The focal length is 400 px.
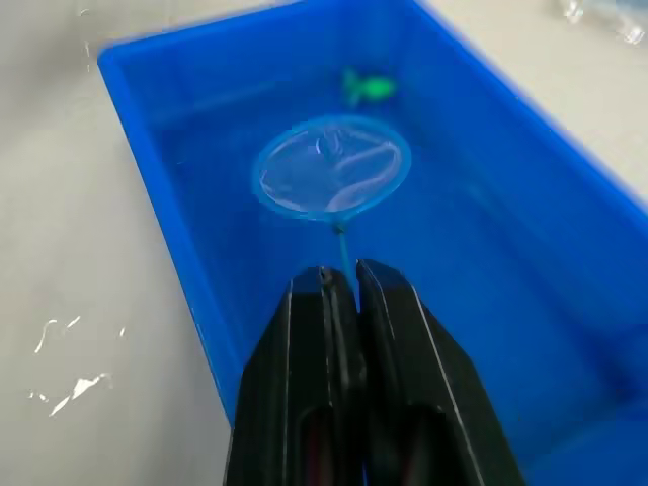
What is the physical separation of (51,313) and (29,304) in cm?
1.5

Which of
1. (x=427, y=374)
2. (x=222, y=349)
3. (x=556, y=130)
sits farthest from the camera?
(x=556, y=130)

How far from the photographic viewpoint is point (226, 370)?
131mm

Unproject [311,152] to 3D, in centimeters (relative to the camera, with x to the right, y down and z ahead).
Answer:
(-0.7, -4.5, 20.8)

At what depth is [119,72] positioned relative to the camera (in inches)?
8.39

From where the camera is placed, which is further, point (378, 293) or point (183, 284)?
point (183, 284)

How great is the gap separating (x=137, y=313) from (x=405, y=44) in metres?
0.242

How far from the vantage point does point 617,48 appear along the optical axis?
37.7 centimetres

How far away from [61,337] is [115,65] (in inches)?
6.14

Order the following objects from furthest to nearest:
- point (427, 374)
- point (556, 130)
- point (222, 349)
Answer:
1. point (556, 130)
2. point (222, 349)
3. point (427, 374)

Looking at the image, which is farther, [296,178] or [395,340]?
[296,178]

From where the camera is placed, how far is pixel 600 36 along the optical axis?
1.264ft

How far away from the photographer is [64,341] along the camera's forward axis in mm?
223

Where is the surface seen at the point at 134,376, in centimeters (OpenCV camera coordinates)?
(-10.3, 7.4, 21.3)

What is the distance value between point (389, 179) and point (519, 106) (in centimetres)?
8.4

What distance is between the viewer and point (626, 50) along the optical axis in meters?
0.375

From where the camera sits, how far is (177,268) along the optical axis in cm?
15.3

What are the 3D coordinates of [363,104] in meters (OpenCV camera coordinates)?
(0.028, -0.097, 0.286)

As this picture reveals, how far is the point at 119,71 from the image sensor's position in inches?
8.39

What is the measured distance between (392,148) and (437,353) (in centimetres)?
15.3

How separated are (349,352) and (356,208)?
12.8 centimetres

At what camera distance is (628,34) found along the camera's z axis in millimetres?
386

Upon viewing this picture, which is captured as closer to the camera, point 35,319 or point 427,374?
point 427,374
